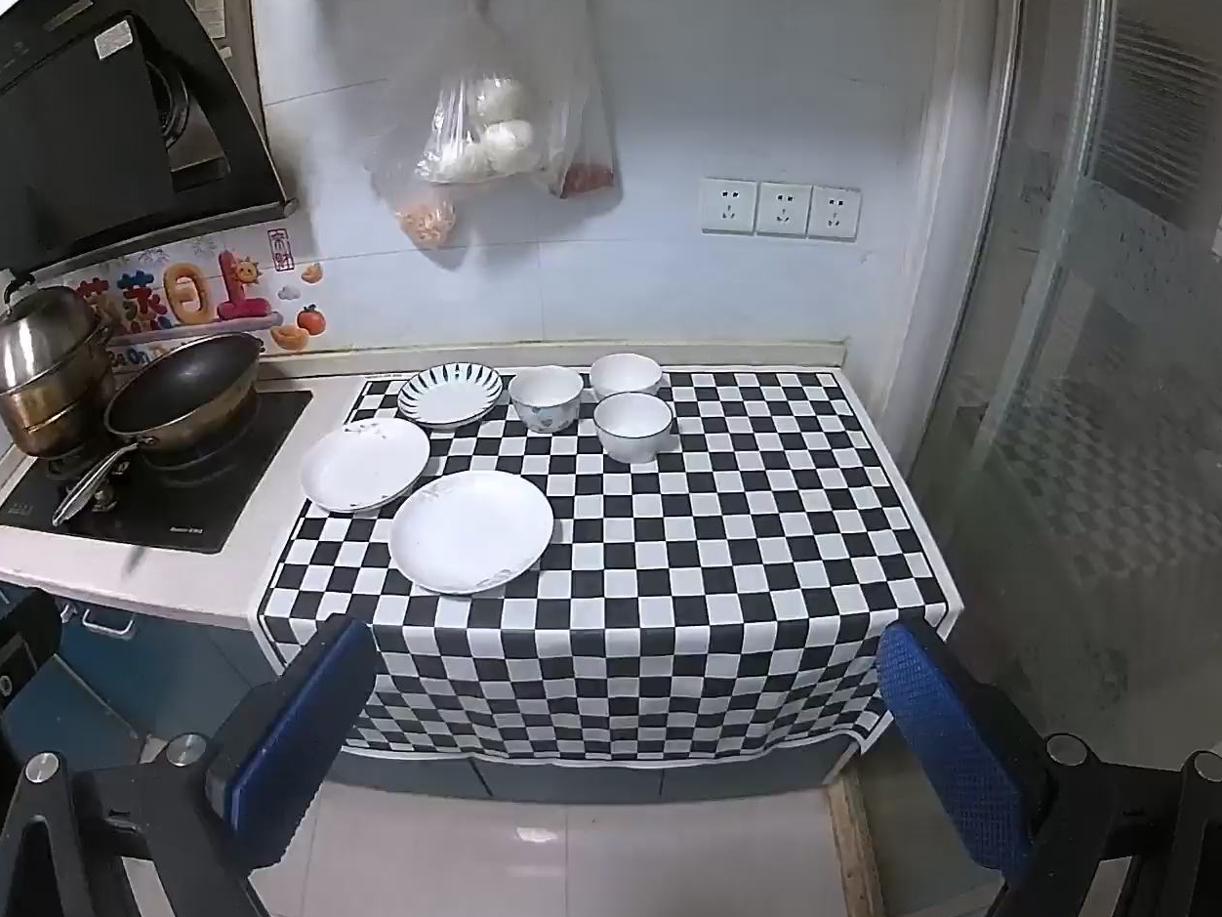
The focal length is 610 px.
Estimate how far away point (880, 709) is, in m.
0.791
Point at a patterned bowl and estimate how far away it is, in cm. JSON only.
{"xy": [546, 399], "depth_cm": 93.6}
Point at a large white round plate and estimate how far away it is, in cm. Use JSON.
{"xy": [472, 531], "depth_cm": 76.1}
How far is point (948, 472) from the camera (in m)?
0.901
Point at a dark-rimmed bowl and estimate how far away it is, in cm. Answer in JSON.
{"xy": [633, 427], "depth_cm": 86.8}
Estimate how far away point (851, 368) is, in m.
1.079
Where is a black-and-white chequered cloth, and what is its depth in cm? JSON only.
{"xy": [710, 565], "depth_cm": 72.9}
